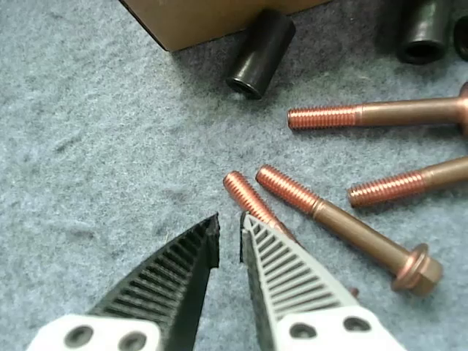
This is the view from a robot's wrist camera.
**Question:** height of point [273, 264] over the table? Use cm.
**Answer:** 4.0cm

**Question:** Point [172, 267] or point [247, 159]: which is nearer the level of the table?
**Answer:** point [247, 159]

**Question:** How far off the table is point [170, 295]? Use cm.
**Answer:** 5.7cm

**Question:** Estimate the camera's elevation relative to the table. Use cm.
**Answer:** 14.3cm

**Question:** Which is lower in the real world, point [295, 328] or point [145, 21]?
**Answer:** point [145, 21]

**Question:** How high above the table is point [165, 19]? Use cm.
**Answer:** 2.6cm

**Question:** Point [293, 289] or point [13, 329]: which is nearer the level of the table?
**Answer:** point [13, 329]

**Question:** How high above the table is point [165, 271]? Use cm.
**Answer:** 5.0cm

